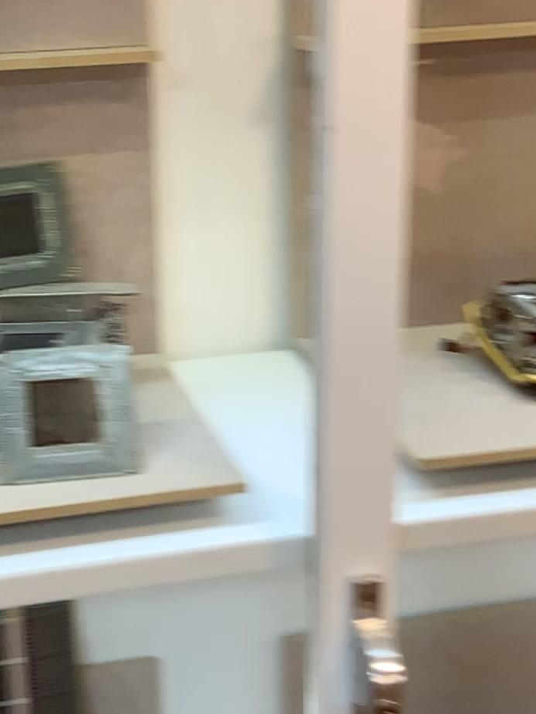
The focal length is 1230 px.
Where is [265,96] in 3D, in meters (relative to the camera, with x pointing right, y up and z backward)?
(0.00, 0.24, -1.15)

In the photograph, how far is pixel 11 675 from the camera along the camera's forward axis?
125 cm

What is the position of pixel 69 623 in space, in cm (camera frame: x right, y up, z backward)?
(-21, -27, -129)

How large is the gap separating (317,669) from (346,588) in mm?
76

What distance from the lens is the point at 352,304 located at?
80 centimetres

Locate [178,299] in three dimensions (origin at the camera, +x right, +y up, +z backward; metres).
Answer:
(-0.09, 0.06, -1.21)

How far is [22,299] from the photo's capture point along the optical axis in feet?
3.45

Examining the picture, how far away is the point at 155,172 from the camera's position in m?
1.14

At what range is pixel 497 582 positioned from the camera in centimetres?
144

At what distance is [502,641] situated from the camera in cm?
145

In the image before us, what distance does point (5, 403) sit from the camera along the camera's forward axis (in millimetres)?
923

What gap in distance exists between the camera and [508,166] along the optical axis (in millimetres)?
1210

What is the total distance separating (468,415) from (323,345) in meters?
0.25

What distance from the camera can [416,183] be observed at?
1.18m
